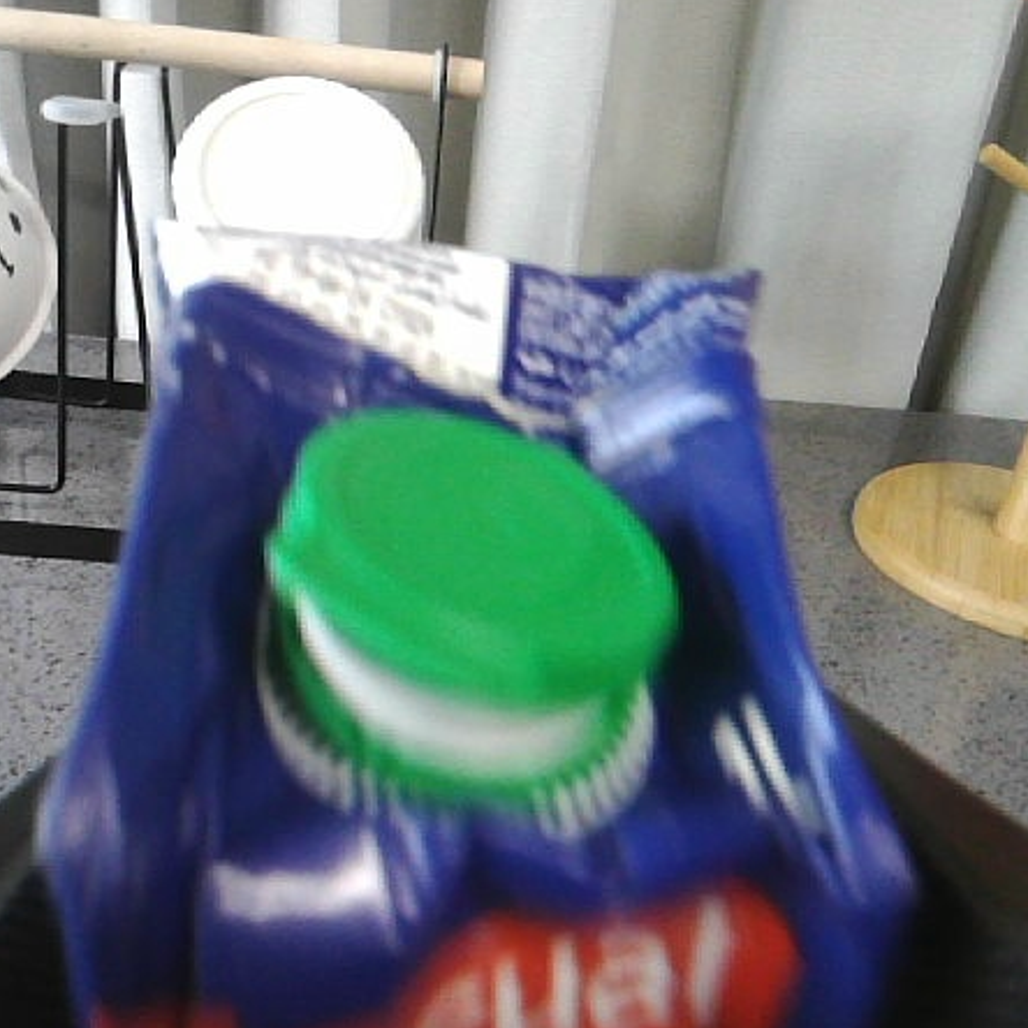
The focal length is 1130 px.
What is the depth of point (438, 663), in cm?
7.7
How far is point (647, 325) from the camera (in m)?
0.107
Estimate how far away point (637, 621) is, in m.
0.082
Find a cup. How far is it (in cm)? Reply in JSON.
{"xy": [283, 153], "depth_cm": 34.2}
